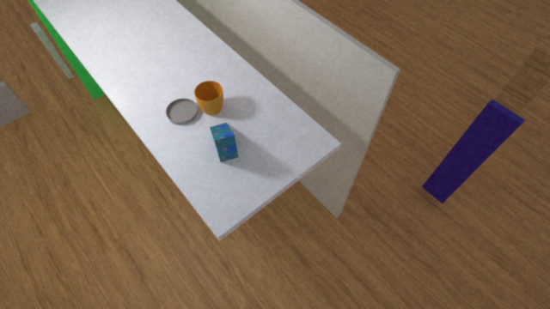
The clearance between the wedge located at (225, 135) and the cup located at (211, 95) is 0.043 meters.
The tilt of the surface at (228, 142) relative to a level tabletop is 89 degrees.
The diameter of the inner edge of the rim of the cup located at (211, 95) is 0.093 meters.
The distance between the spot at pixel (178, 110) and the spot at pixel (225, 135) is 0.289 meters.
